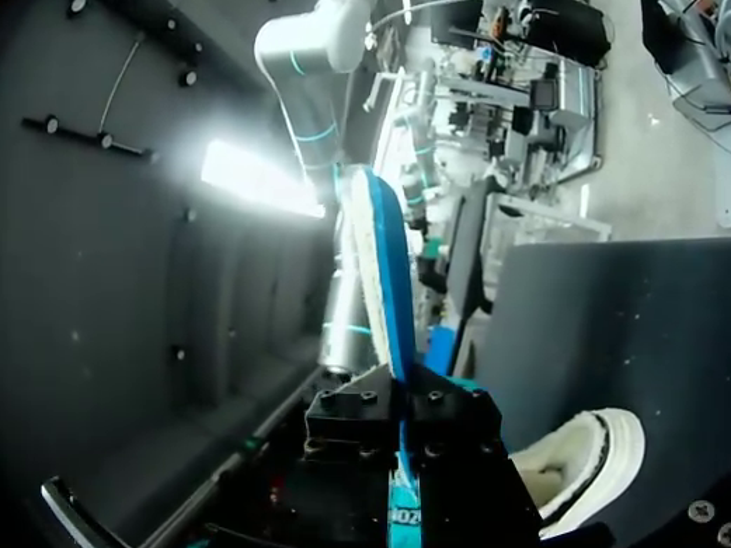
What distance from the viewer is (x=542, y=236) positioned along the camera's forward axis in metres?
1.938

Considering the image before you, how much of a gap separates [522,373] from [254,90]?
10.052 ft

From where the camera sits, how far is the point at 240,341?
3.723 meters

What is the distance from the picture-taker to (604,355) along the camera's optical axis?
0.721 ft

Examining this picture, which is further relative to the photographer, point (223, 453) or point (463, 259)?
point (223, 453)

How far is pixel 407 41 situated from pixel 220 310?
219.11 inches

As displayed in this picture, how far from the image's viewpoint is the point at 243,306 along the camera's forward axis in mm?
3657

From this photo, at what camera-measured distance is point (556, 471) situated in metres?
0.199

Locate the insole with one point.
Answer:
(380, 266)

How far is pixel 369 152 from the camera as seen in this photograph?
16.060 feet

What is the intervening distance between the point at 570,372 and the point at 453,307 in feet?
4.542

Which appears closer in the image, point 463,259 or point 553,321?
point 553,321

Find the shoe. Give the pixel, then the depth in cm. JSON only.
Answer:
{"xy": [584, 464], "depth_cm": 14.5}

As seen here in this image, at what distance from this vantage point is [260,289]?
399.7 cm

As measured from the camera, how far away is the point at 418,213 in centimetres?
156.9

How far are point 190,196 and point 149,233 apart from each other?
527 millimetres

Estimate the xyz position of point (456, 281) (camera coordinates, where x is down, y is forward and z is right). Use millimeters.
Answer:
(45, 1743, 552)

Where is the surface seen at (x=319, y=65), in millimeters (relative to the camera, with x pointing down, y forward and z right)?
(-337, 392, -87)

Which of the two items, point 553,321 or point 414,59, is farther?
point 414,59
